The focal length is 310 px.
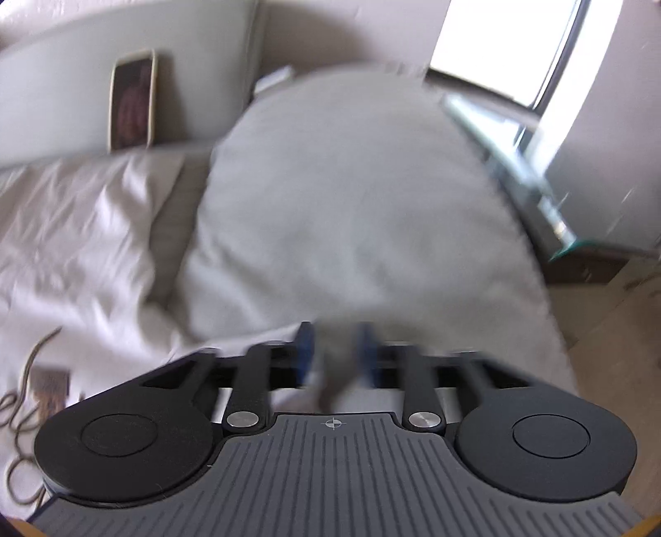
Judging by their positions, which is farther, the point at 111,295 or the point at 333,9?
the point at 333,9

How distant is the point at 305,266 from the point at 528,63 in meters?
0.86

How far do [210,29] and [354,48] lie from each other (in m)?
0.26

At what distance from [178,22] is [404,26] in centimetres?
37.9

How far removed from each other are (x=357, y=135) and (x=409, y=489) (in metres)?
0.32

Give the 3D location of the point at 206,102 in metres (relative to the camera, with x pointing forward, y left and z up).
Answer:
(0.349, 0.177, 0.219)

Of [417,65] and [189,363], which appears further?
[417,65]

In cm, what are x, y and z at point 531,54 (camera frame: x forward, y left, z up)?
(56.7, -52.7, 57.1)

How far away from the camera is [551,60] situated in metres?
0.57

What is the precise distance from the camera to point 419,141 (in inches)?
11.53

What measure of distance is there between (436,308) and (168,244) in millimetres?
254

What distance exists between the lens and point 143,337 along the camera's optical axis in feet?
0.65

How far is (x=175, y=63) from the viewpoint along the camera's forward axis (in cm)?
31.2

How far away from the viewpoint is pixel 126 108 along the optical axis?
0.31m

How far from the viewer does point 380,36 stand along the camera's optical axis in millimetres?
436

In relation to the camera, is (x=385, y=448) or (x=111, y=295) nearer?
(x=385, y=448)

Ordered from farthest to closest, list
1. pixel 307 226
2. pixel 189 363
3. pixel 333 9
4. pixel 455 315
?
pixel 333 9, pixel 307 226, pixel 455 315, pixel 189 363

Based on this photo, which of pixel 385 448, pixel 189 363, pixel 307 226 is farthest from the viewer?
pixel 307 226

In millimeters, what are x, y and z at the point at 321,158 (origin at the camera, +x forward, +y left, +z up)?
(292, 16, 105)

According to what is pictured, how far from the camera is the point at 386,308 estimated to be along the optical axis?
0.638 ft

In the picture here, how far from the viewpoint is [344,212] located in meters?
0.25

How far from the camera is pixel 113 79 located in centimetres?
29.1

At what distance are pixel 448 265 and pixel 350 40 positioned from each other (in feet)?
1.51
